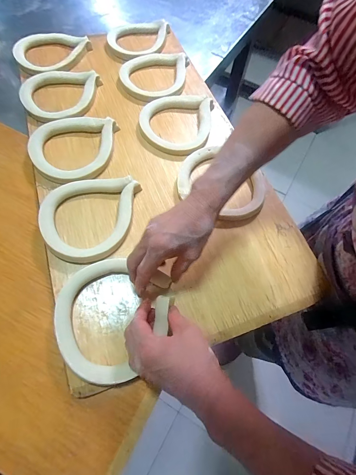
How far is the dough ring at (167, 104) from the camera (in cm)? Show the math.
Endpoints: (138, 124), (210, 124)
Actual size ≈ 14.8 cm
Size in the image = 210 - 138 = 72 px
Focal length ≈ 260 px
Depth = focal length · actual size / size in the image = 260 · 14.8 / 72 = 53.4 cm
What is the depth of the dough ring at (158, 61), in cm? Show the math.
Endpoints: (119, 80), (188, 62)
Actual size ≈ 16.3 cm
Size in the image = √((188 - 119)² + (80 - 62)²) = 71 px
Depth = focal length · actual size / size in the image = 260 · 16.3 / 71 = 59.7 cm
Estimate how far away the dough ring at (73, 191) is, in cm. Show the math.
Endpoints: (37, 219), (131, 219)
Actual size ≈ 15.0 cm
Size in the image = 131 - 37 = 94 px
Depth = focal length · actual size / size in the image = 260 · 15.0 / 94 = 41.5 cm
